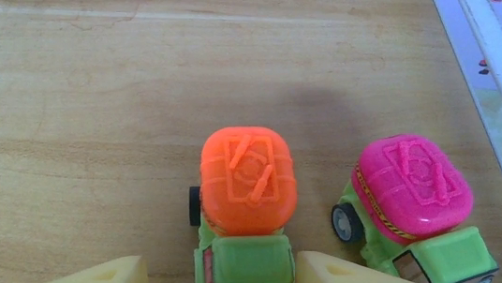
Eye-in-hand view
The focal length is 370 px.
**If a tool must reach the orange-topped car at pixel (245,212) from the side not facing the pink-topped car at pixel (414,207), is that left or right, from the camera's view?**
left

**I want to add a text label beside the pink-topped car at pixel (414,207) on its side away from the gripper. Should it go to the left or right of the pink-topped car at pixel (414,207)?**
right

